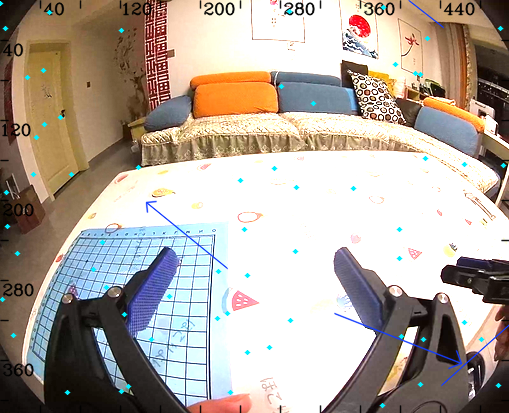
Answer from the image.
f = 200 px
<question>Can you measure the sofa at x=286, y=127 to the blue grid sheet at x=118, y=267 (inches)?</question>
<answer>45.1</answer>
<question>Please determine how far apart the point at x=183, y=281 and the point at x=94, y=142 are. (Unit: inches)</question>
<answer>127.9</answer>
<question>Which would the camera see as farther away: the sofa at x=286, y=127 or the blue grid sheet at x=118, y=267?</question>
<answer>sofa</answer>
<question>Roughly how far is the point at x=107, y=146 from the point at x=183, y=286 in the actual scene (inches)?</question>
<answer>135.9</answer>
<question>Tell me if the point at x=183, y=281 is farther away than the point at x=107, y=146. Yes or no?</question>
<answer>No.</answer>
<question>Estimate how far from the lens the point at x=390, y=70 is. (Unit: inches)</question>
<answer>70.7</answer>
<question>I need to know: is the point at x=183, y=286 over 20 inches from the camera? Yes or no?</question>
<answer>No.</answer>
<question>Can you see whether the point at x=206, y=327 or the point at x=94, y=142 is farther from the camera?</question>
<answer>point at x=94, y=142</answer>
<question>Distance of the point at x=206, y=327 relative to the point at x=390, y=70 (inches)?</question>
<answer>124.0</answer>
